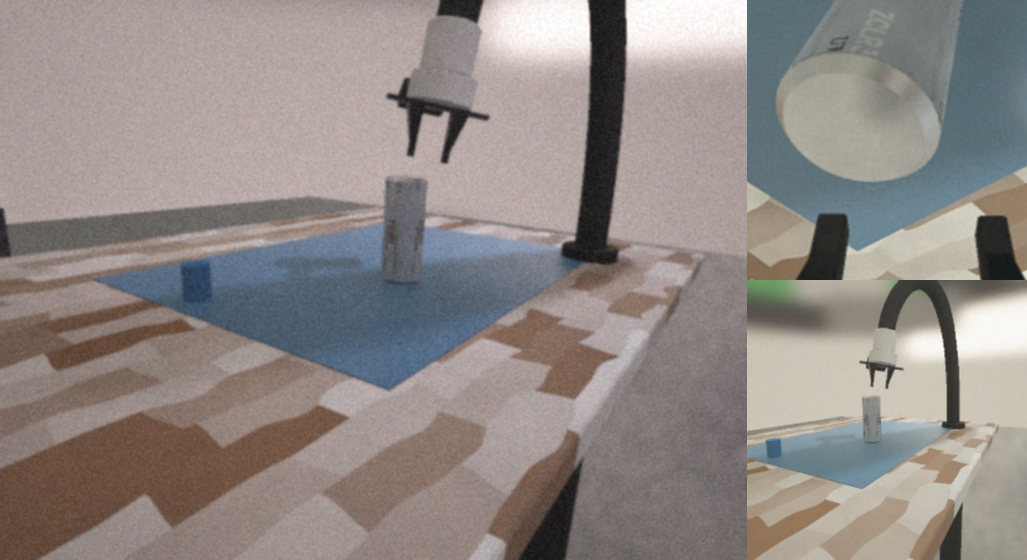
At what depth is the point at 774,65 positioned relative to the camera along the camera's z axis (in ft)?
0.97

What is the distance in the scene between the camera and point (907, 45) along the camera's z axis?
0.12 m

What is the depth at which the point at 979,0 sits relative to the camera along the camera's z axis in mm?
230

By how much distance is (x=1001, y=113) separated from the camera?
28.3 centimetres

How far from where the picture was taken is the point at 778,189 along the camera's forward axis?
1.304 feet

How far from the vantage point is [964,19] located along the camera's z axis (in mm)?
240

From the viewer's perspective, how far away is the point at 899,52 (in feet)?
0.40
